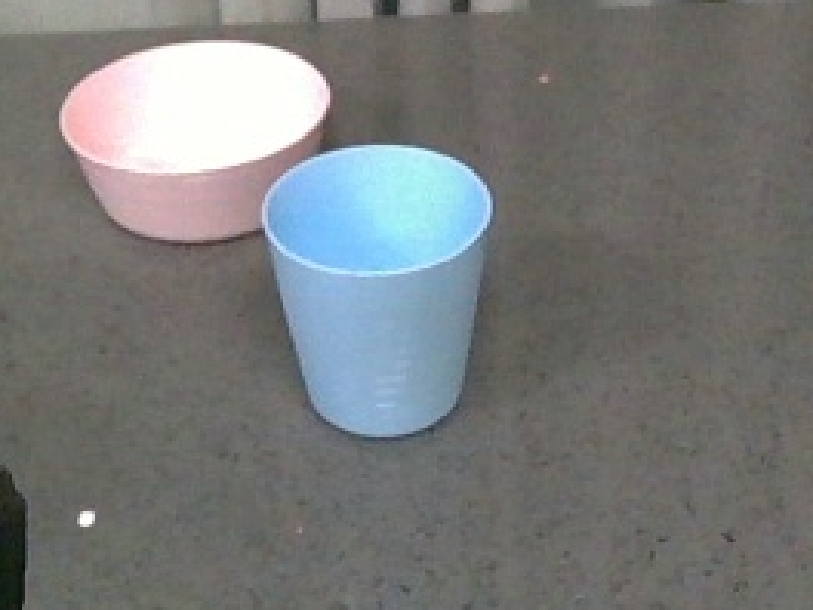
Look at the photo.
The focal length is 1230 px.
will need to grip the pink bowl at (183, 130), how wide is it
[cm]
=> 11.3
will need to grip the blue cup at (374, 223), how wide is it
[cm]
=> 6.4
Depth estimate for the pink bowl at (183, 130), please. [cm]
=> 59.5
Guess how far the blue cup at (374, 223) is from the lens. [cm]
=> 44.8
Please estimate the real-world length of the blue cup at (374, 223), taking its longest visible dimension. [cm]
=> 10.3
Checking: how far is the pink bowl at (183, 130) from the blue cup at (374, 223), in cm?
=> 18.2
